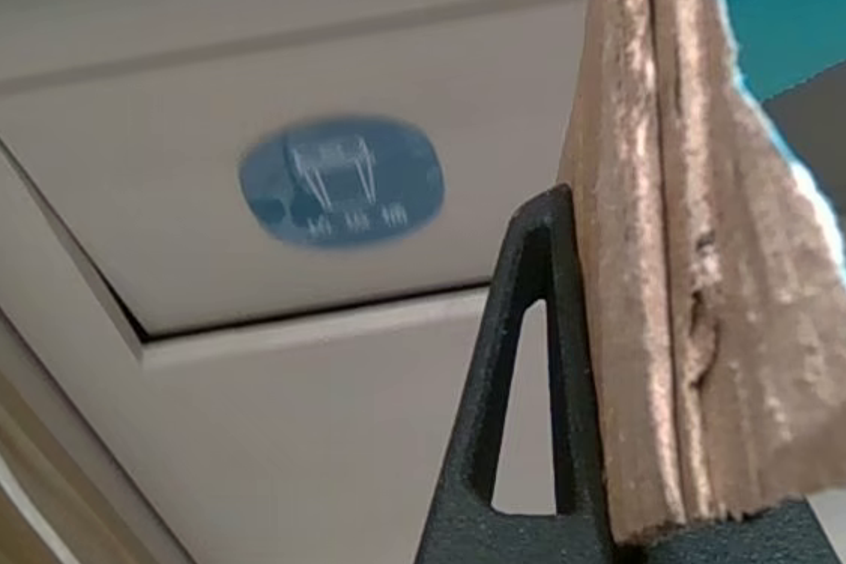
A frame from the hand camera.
the round blue sticker @ (341, 181) span across ... 3.9in.
the round blue sticker @ (341, 181) depth ... 19.7in.
